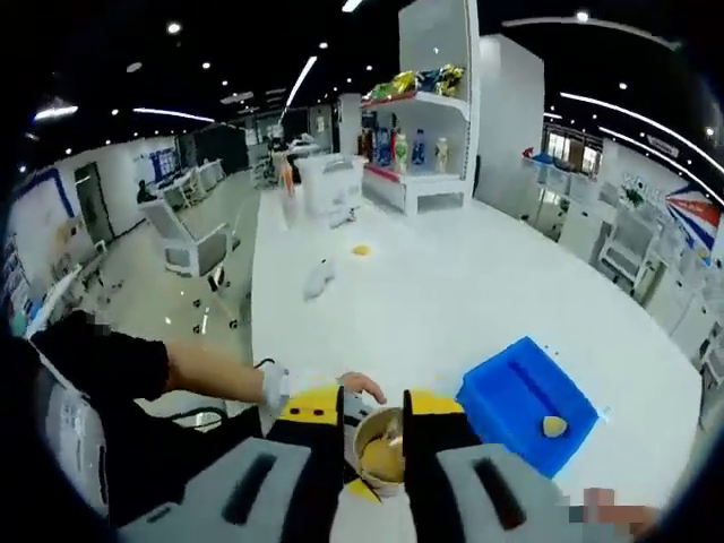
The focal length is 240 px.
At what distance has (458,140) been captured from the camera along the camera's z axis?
98.4cm

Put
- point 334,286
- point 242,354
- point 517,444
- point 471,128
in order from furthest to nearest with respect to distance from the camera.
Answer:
point 242,354 → point 471,128 → point 334,286 → point 517,444

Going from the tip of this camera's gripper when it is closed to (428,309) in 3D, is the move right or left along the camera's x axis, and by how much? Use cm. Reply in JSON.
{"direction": "right", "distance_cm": 11.7}

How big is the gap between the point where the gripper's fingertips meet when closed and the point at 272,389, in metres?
0.159

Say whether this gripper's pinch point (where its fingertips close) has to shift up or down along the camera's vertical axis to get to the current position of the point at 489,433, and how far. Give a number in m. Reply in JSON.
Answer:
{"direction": "down", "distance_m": 0.193}

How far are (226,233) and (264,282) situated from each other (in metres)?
0.962

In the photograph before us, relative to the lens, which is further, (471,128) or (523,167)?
(523,167)

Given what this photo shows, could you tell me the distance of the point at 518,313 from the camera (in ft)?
1.708

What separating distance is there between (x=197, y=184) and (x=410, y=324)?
6.560 meters

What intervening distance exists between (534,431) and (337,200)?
1078mm

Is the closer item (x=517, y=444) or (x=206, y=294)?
(x=517, y=444)

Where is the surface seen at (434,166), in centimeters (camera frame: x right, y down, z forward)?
(31.7, -55.4, 113.3)

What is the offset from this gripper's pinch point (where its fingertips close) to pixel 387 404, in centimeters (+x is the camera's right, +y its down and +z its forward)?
(1.1, 16.7, 23.3)

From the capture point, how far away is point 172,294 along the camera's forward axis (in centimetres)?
170.1

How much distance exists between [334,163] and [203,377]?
941mm

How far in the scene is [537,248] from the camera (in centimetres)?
80.9

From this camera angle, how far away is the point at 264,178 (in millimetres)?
5045

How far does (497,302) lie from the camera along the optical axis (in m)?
0.561

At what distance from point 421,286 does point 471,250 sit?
0.950ft

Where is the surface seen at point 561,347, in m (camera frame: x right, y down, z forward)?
(0.442, 0.177, 0.414)

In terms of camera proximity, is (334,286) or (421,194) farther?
(421,194)

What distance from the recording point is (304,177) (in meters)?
1.021

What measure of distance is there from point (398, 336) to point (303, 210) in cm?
89.5

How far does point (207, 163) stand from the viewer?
509.9 cm

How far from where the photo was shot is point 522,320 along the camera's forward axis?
0.502 m

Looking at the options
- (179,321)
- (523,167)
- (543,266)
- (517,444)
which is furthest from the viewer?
(523,167)

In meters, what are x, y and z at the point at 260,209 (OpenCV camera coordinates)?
(-0.654, -0.364, 1.234)
